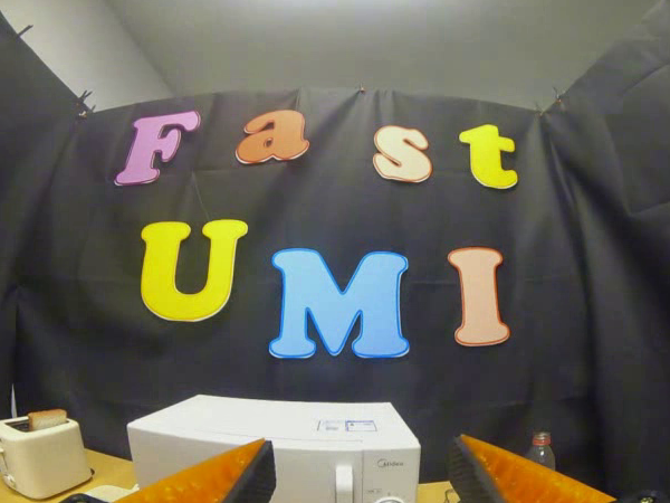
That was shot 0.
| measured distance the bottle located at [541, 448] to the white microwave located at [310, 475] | 13.5 inches |
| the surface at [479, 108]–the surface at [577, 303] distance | 33.1 inches |
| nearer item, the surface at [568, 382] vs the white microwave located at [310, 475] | The white microwave located at [310, 475] |
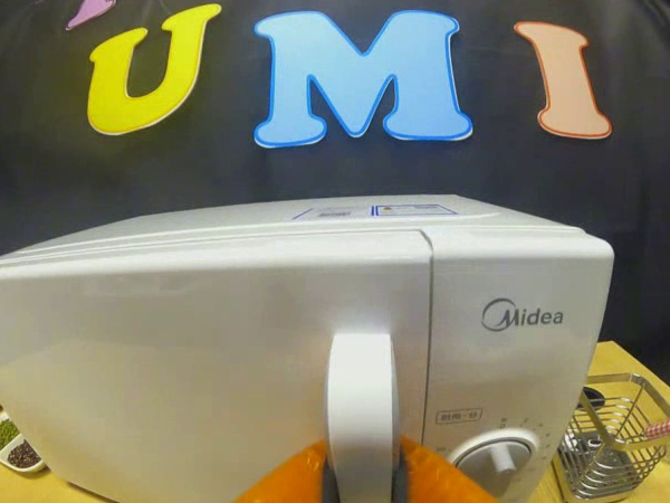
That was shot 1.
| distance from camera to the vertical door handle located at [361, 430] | 3.8 inches |
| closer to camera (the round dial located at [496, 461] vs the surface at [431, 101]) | The round dial located at [496, 461] |
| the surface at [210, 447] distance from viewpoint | 5.3 inches |
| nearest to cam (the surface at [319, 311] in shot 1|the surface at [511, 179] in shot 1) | The surface at [319, 311] in shot 1 |
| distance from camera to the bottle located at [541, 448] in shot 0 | 15.8 inches |
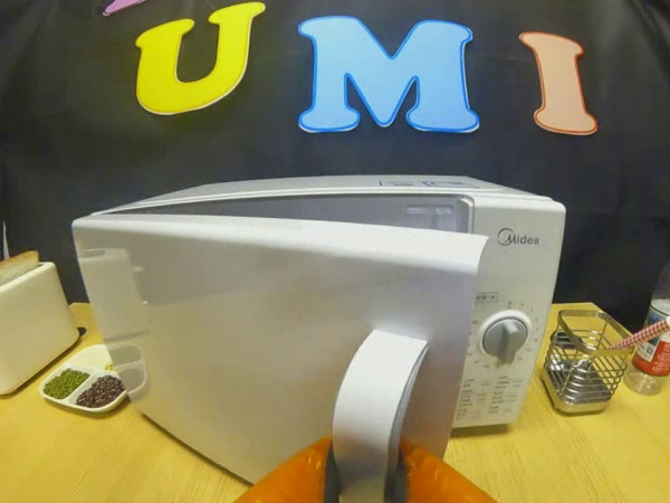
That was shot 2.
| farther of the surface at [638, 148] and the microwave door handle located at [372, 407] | The surface at [638, 148] |
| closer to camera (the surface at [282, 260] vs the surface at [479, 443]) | The surface at [282, 260] |
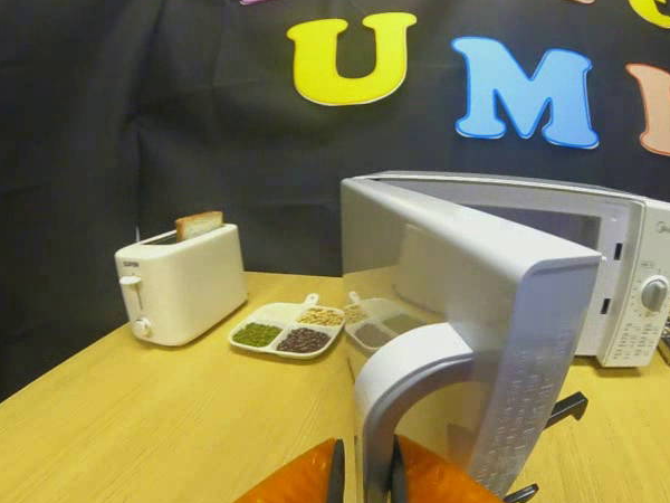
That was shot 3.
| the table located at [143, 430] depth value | 12.2 inches |
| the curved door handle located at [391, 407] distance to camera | 4.0 inches |
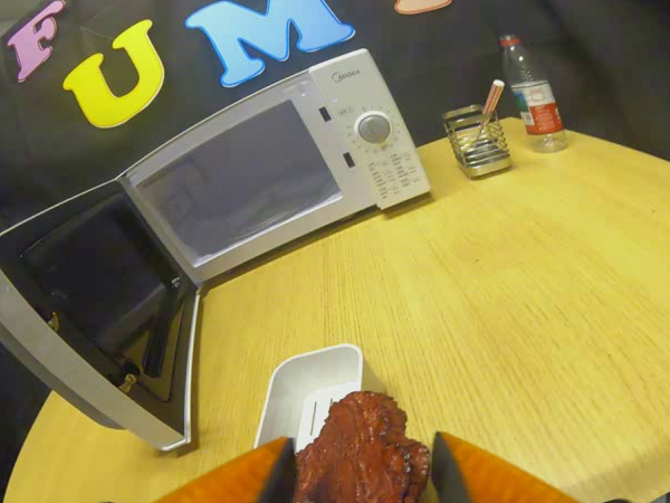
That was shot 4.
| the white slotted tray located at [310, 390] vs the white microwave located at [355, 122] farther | The white microwave |
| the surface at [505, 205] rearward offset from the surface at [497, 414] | 7.8 inches |
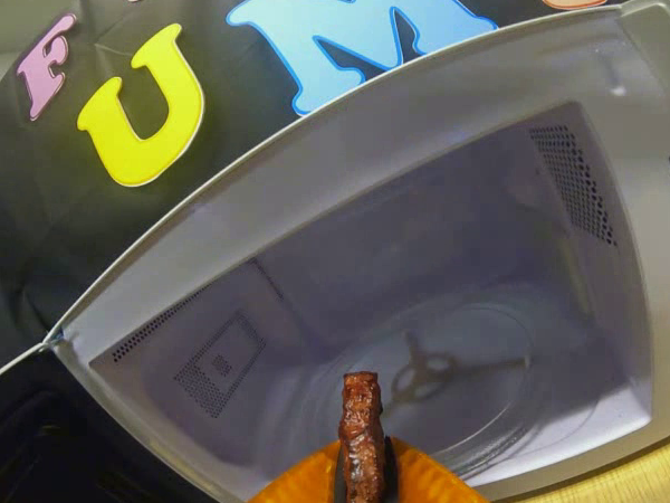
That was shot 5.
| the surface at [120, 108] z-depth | 23.0 inches |
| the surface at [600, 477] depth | 4.7 inches |
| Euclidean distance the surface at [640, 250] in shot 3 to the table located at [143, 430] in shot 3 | 22.8 inches |
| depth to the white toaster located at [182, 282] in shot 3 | 18.9 inches |
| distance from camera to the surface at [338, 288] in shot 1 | 4.4 inches |
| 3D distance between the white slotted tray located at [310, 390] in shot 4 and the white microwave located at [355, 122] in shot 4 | 13.3 inches |
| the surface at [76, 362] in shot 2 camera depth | 17.0 inches |
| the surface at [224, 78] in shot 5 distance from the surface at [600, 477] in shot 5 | 28.0 inches |
